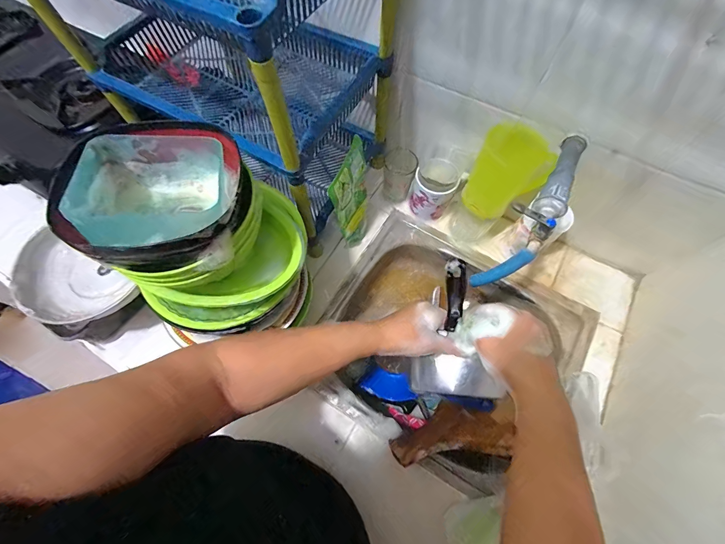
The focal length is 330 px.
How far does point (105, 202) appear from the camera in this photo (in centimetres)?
36.5

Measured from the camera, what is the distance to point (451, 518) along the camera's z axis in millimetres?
469

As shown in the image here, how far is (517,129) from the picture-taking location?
0.469 metres

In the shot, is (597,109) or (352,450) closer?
(597,109)

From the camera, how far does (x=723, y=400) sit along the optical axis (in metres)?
0.361

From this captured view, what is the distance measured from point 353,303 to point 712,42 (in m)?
0.563

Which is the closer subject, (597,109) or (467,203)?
(597,109)

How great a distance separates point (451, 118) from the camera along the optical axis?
581 millimetres

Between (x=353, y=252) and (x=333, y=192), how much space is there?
17.9cm

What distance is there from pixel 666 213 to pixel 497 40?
37.2cm

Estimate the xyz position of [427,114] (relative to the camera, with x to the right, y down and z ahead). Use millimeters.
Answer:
(116, -280, 580)

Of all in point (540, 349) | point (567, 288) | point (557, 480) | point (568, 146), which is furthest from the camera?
point (567, 288)

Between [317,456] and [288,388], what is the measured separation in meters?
0.208

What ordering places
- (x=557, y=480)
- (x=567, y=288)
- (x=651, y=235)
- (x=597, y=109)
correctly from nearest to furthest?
(x=557, y=480) → (x=597, y=109) → (x=651, y=235) → (x=567, y=288)

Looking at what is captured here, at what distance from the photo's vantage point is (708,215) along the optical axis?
47.2 centimetres

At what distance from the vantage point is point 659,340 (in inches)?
19.58

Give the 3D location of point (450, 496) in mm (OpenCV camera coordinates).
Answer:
(130, 330, 480)

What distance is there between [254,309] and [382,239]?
0.328 m

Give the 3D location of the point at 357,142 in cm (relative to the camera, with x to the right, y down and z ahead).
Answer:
(-0.8, -20.1, 50.8)

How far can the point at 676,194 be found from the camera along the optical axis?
47.3 cm

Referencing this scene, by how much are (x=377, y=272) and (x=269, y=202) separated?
0.328 metres

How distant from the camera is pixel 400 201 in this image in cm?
67.8

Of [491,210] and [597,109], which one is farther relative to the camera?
[491,210]
